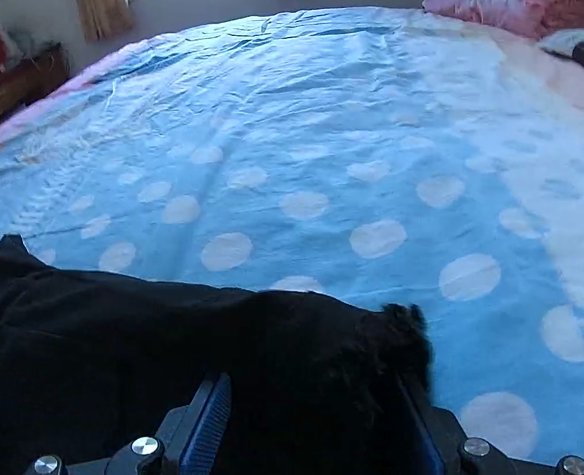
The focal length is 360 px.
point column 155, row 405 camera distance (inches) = 4
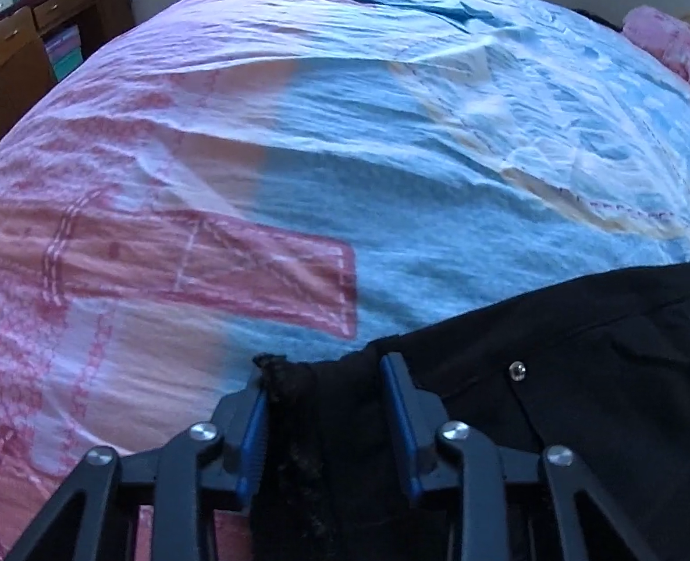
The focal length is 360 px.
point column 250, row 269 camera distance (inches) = 5
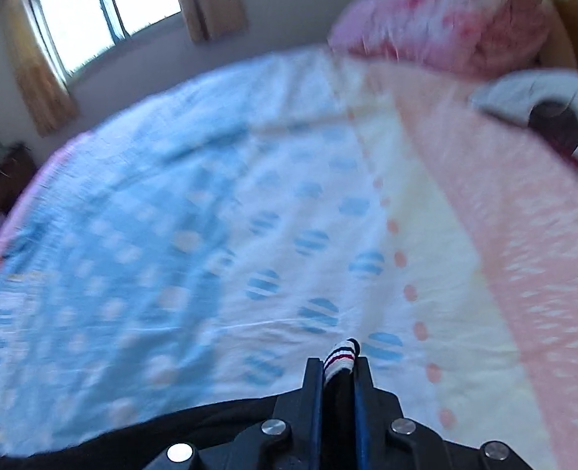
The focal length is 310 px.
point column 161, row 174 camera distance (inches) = 18
